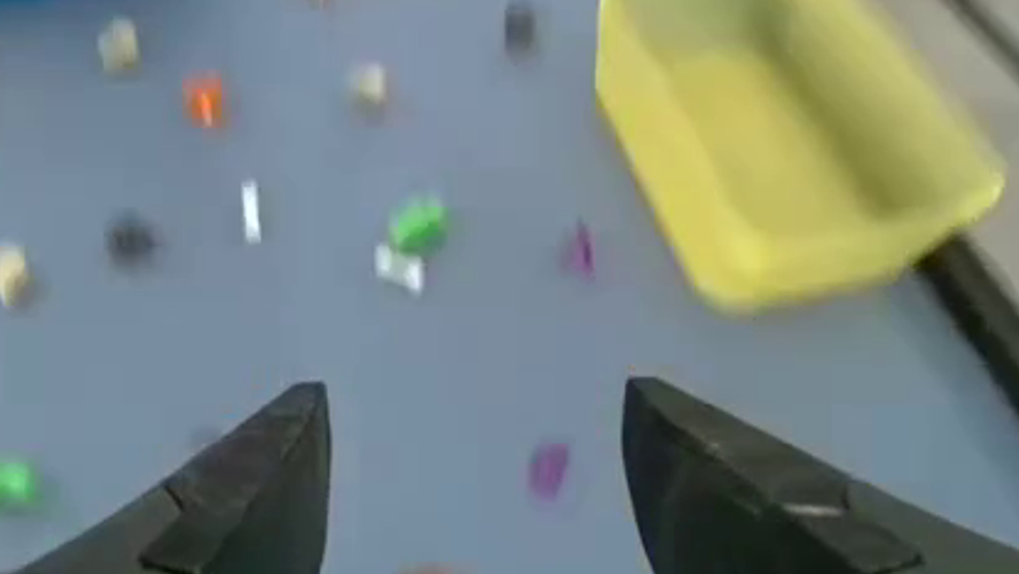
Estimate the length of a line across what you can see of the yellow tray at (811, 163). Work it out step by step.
True size ~ 14.3 cm
Edge pixels: (648, 196), (886, 30)
Size in the image = sqrt((886 - 648)**2 + (196 - 30)**2) = 290 px
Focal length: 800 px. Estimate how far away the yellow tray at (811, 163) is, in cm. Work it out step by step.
Depth = focal length * true size / size in the image = 800 * 14.3 / 290 = 39.4 cm
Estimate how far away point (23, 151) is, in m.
0.452
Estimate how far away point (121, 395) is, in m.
0.371
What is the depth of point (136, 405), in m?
0.369
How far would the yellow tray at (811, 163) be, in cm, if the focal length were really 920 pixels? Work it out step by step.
Depth = focal length * true size / size in the image = 920 * 14.3 / 290 = 45.4 cm
